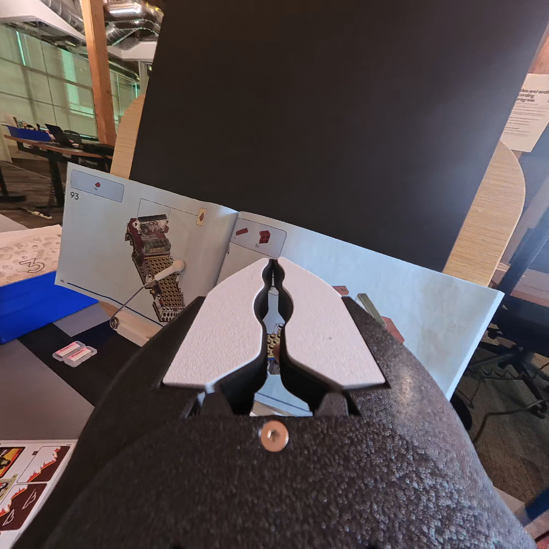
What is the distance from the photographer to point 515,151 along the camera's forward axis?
5.430ft

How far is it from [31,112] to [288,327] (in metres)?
7.773

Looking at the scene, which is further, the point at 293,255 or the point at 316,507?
the point at 293,255

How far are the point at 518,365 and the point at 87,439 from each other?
2284 millimetres

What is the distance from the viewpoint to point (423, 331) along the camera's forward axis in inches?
5.79

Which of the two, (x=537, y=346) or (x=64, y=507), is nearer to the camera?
(x=64, y=507)

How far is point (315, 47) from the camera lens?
0.164m

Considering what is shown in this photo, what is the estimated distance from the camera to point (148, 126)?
0.718ft

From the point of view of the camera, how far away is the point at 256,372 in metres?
0.071

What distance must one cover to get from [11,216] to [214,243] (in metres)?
3.838

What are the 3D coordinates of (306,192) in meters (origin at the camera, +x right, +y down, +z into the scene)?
(0.023, -0.060, 0.169)

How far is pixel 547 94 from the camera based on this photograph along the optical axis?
150.1 cm

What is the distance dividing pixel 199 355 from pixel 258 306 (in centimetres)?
3.1

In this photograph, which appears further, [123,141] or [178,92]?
[123,141]

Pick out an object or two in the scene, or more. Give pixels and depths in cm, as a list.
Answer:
- blue bin [35, 300]: 37.0 cm
- dark panel [326, 119]: 16.2 cm

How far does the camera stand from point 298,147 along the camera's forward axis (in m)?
0.170

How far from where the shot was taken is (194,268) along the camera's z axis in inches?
7.67

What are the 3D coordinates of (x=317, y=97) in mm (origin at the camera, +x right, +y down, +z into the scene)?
(31, -126, 164)
